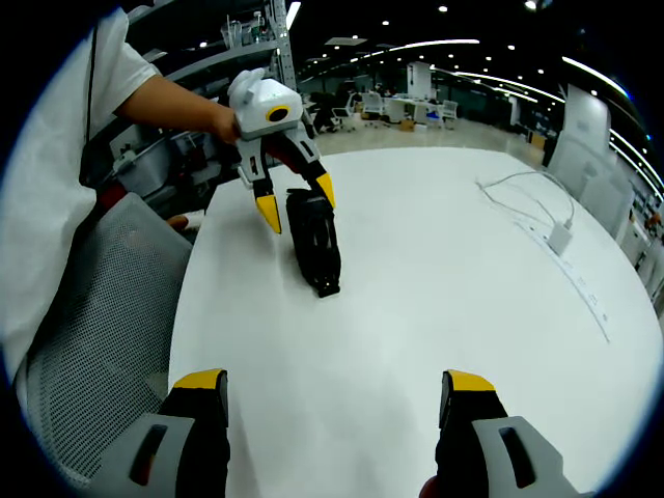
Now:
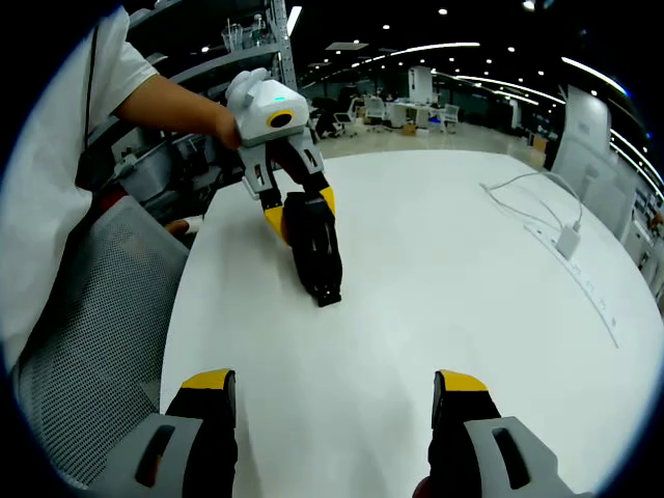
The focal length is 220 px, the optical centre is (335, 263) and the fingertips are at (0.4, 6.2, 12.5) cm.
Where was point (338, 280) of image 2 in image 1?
[337, 272]
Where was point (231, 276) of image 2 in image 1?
[233, 271]
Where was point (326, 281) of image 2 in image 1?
[325, 273]
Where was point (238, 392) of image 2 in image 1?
[230, 391]
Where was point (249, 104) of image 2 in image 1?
[249, 100]
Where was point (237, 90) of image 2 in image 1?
[238, 88]
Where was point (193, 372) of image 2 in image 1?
[185, 372]
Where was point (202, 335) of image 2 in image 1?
[207, 327]
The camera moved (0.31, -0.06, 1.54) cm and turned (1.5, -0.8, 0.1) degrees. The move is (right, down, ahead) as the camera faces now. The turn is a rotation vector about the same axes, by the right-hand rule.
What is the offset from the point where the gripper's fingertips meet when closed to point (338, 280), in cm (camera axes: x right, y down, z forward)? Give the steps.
In image 1: (337, 272)
Lens distortion: small
With the camera's turn undone = (337, 272) rotated by (-1.5, 0.8, -0.1) degrees = (340, 278)
Parallax in x = 340 − 338 = 2 px, too small to triangulate
Depth ≈ 21.4 cm
Right of the camera = (x − centre x) × depth ÷ focal length = (338 − 335) × 21.4 ÷ 220 = 0.3 cm
Down from the camera = (y − centre y) × depth ÷ focal length = (280 − 263) × 21.4 ÷ 220 = 1.7 cm
From the fingertips = (right, down, depth) − fingertips = (0.3, 1.7, 21.4) − (0.4, 6.2, 12.5) = (-0.1, -4.5, 8.9) cm
Between the fingers? no
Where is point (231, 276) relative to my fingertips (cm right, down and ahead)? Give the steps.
In image 1: (233, 271)
Lens distortion: small
With the camera's turn undone = (233, 271) rotated by (-1.5, 0.8, -0.1) degrees = (237, 277)
Parallax in x = 237 − 231 = 6 px, too small to triangulate
Depth ≈ 25.4 cm
Right of the camera ≈ -12.9 cm
Down from the camera ≈ 1.6 cm
From the fingertips = (right, down, depth) − fingertips = (-12.9, 1.6, 25.4) − (0.4, 6.2, 12.5) = (-13.3, -4.6, 12.9) cm
Between the fingers? no
